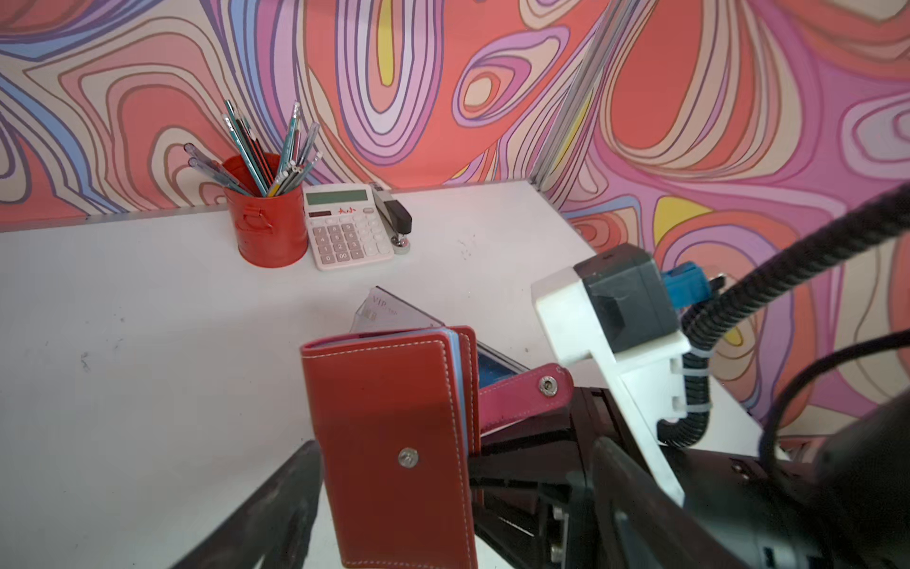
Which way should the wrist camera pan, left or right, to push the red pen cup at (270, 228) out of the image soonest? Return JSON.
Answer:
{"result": "right"}
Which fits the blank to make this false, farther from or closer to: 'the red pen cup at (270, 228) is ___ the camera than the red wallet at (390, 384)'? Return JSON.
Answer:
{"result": "closer to"}
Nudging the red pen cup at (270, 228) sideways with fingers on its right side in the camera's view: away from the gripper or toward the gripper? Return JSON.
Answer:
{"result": "away from the gripper"}
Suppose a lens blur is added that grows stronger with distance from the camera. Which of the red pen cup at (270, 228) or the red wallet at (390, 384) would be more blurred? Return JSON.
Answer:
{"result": "the red pen cup"}
